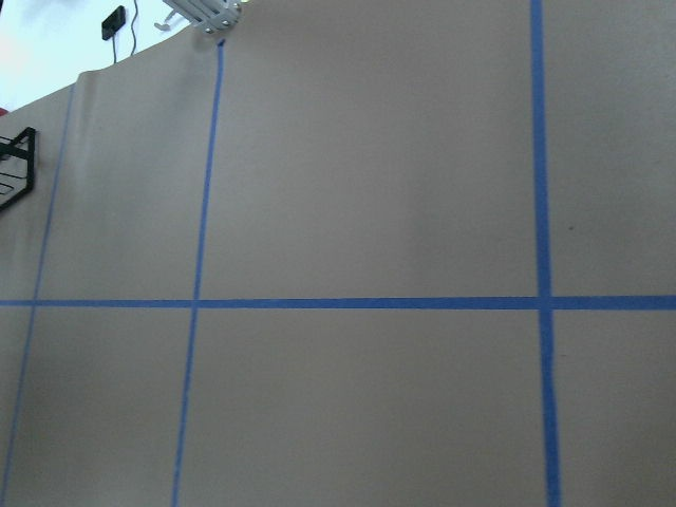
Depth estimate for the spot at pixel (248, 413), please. 503 mm
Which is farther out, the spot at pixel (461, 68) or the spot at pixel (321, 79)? the spot at pixel (321, 79)
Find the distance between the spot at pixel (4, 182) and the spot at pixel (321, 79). 772 mm
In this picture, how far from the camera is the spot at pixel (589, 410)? 336 mm
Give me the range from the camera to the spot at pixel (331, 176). 505 mm
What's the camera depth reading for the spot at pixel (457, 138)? 434 mm
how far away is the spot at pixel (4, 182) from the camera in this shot 963 mm
